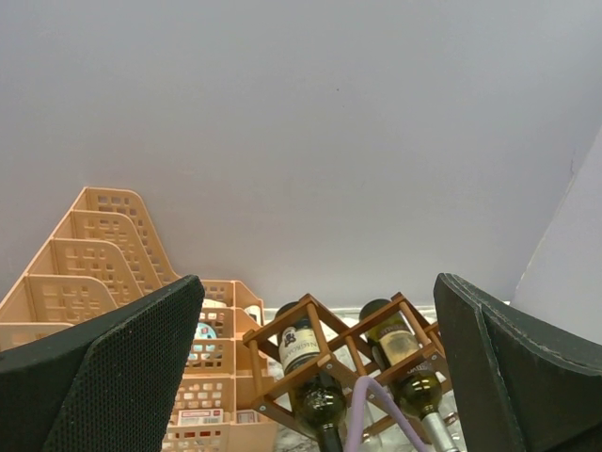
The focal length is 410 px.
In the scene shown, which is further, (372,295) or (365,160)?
(372,295)

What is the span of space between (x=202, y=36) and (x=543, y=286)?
3.138 feet

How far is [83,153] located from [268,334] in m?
0.411

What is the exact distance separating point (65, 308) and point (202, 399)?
0.254 metres

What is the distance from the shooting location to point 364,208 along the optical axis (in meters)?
0.835

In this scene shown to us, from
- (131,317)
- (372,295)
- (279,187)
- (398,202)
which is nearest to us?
(131,317)

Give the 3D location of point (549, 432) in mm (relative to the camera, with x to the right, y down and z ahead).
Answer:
(45, 37, 69)

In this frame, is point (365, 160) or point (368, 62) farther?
point (365, 160)

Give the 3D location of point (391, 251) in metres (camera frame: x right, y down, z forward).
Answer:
(0.207, 0.059, 0.911)

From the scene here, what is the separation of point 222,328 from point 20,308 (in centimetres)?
35.8

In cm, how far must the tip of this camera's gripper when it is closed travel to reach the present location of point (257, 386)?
44.7

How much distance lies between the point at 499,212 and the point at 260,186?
0.563 meters

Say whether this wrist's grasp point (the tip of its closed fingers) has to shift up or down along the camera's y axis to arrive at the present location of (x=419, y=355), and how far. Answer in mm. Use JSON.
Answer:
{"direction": "down", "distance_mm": 160}

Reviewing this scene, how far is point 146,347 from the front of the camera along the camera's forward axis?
0.351 ft

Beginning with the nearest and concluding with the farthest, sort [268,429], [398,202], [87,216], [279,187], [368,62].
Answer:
[268,429] → [87,216] → [368,62] → [279,187] → [398,202]

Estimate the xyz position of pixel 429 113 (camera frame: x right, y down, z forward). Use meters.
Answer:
(0.243, -0.212, 0.752)

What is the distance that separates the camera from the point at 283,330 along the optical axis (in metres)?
0.629

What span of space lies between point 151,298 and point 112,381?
29 millimetres

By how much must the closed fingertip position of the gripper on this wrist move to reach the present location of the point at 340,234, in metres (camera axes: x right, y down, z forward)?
(0.077, -0.004, 0.709)

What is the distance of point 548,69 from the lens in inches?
29.51

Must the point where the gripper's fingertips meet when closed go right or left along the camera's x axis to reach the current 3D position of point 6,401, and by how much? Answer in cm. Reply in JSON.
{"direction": "left", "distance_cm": 5.0}

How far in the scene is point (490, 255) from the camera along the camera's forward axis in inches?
38.70

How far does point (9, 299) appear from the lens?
1.541ft

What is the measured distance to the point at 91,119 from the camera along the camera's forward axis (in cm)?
65.5

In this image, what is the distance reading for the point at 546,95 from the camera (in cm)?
77.9

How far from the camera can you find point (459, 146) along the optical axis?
80.1 cm

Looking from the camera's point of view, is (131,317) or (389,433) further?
(389,433)
